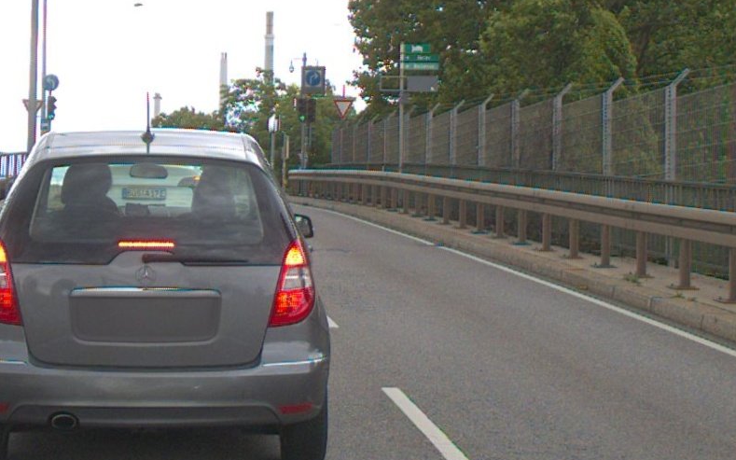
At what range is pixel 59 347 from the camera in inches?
263

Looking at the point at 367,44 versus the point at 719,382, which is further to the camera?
the point at 367,44

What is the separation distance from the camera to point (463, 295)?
51.7 ft

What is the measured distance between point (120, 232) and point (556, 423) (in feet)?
10.2

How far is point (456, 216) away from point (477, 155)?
1.27m

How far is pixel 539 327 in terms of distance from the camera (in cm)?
1336

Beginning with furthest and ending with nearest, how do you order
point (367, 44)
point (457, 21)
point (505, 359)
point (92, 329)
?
point (367, 44) > point (457, 21) > point (505, 359) > point (92, 329)

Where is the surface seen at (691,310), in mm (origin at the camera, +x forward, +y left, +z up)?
(14040, -2896, -676)

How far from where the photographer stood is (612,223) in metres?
18.0

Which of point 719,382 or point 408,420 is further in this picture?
point 719,382

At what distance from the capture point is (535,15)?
114 ft

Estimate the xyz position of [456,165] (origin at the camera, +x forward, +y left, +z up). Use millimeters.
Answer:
(30005, -1735, 1210)

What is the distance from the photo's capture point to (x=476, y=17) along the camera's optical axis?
38.7m

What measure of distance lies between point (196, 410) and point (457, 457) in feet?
5.02

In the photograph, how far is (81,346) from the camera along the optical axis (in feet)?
21.9

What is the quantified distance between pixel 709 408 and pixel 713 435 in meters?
0.84

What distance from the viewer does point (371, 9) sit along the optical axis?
45.1 meters

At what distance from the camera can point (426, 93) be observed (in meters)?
41.0

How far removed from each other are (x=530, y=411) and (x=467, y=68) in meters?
33.1

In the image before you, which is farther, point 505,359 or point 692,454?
point 505,359

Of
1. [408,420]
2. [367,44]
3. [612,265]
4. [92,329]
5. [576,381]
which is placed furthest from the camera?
[367,44]

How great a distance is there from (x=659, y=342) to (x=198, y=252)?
6598 mm

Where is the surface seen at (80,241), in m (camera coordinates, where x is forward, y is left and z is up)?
(7.07, 1.36, -0.05)
